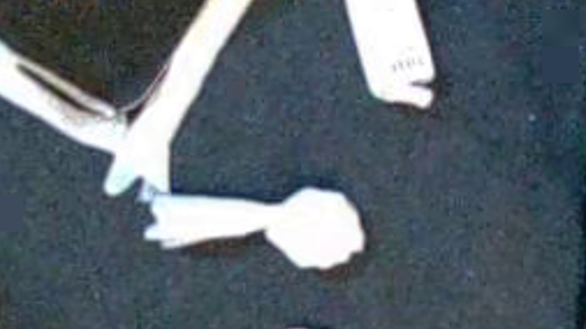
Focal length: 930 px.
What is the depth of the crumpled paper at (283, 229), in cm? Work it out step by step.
Real size ~ 14.5 cm
Endpoints: (147, 229), (362, 229)
Size in pixels = 362 - 147 = 215 px
Distance from the camera = focal length * real size / size in pixels = 930 * 14.5 / 215 = 62.7 cm
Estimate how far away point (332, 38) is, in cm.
61.3
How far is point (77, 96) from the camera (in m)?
0.615
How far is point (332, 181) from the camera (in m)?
0.632
